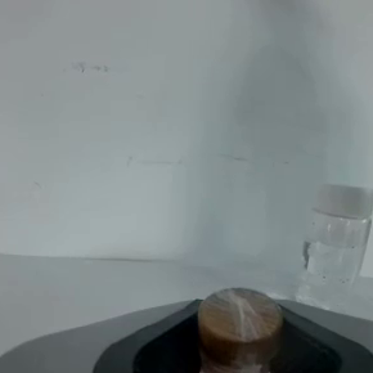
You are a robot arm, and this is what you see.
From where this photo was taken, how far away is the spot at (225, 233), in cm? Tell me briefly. From where the picture was taken, the spot at (225, 233) is about 35.6 centimeters away.
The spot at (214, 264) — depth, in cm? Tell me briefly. From the lens, the spot at (214, 264) is about 35.6 centimeters away.
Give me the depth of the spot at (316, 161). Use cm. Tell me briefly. In this image, the depth of the spot at (316, 161) is roughly 37.4 centimeters.
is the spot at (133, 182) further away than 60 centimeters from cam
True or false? false
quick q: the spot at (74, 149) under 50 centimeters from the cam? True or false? true
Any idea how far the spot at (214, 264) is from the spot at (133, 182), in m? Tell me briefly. Between the spot at (214, 264) and the spot at (133, 182), the distance is 0.213 meters.
